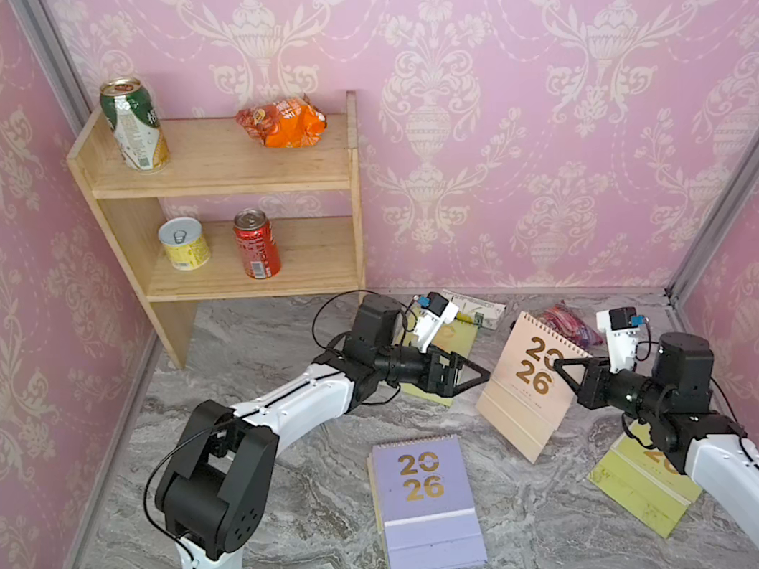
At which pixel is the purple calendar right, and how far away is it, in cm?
(429, 522), 85.5 cm
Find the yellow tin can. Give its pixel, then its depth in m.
(184, 240), 0.939 m
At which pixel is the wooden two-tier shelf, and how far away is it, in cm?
(206, 158), 82.1 cm
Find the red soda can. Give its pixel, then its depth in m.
(258, 242), 0.883 m
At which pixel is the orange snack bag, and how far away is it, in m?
(298, 123), 0.779 m
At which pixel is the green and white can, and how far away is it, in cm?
(128, 107), 71.1 cm
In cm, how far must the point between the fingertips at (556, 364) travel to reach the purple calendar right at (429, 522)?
32.5
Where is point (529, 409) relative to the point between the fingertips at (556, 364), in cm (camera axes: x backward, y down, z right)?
-4.1, 7.7, -3.3
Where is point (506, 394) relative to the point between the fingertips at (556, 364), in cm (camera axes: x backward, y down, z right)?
-7.1, 5.5, -6.4
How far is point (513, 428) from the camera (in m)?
0.92
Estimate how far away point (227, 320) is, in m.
1.19
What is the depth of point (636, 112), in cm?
92.8
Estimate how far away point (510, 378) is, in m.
0.91
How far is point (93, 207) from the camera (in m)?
0.79
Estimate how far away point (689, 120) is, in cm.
94.7
